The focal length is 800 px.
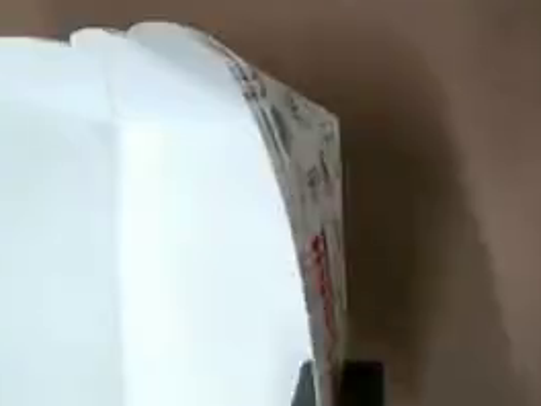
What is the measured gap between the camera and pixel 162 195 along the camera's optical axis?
8.06 inches

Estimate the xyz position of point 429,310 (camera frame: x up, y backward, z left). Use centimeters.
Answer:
(-2.6, -19.3, -3.9)

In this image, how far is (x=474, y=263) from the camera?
18.3cm

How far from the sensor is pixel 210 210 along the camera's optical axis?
20.0cm

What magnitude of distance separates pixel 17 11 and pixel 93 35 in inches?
2.23

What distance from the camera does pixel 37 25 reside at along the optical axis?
8.81 inches

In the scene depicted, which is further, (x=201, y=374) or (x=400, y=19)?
(x=201, y=374)

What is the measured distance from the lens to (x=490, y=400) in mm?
193

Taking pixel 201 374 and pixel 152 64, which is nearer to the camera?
pixel 152 64

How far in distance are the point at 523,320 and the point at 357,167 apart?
53 millimetres

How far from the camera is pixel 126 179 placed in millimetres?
208

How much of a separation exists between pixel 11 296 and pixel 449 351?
107mm

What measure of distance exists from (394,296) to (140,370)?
6.8 cm

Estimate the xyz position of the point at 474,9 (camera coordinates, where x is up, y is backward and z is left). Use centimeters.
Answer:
(4.1, -16.3, -4.4)

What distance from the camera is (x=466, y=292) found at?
18.6 cm

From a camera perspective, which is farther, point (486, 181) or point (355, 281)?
point (355, 281)

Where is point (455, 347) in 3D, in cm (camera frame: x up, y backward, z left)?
(-3.5, -19.3, -4.5)

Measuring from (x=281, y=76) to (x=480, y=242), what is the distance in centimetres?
6.2

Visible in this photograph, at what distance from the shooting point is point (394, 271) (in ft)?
0.64

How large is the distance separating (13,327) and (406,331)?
0.10m

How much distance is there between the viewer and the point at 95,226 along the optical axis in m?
0.21
